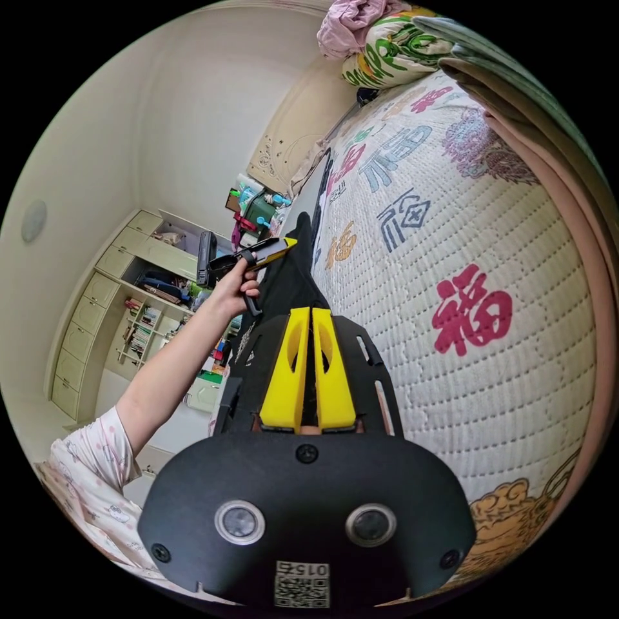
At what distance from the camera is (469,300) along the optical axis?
79mm

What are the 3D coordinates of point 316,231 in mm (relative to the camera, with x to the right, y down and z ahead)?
(20, -183, 365)

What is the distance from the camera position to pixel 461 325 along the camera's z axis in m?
0.080

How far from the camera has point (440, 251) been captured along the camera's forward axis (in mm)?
106

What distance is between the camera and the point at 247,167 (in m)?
1.673

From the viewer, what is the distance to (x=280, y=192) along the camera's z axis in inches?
69.80

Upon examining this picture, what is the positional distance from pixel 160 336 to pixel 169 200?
218.8 cm

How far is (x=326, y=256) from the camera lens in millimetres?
275

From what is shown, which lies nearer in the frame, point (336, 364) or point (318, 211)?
point (336, 364)

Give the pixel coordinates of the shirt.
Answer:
(294,277)

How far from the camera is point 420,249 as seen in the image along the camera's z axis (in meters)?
0.124

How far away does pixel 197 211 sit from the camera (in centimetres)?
224.9

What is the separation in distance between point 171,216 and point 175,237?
0.379 meters

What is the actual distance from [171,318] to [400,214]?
3.327 m

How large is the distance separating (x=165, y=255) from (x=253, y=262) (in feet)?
9.803

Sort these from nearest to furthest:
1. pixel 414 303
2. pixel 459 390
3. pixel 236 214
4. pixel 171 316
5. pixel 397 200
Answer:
pixel 459 390 < pixel 414 303 < pixel 397 200 < pixel 236 214 < pixel 171 316

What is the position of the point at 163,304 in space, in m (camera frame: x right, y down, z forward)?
(-2.116, -0.177, 2.197)

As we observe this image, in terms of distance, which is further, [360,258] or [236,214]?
[236,214]
